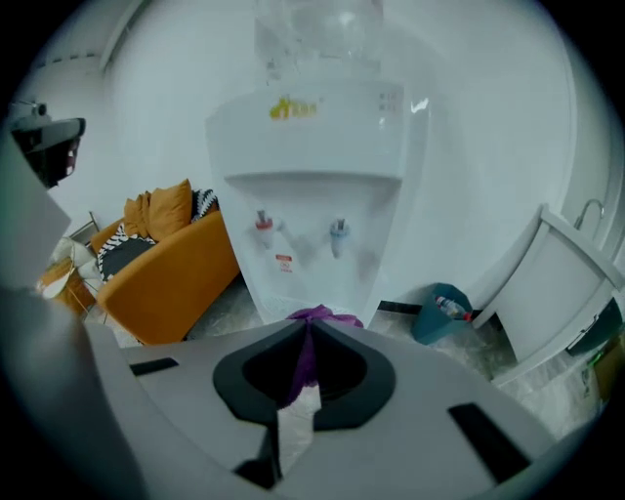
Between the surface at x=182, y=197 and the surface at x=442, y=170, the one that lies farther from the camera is the surface at x=182, y=197.
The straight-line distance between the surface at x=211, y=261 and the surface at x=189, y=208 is 0.280m.
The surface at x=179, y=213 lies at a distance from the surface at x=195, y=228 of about 0.120m.
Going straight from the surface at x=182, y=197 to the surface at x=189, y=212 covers 0.082m.
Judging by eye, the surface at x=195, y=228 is 0.543m from the camera.
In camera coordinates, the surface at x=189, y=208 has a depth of 0.576m.
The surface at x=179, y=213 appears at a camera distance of 0.525m.
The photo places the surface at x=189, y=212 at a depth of 0.580m.
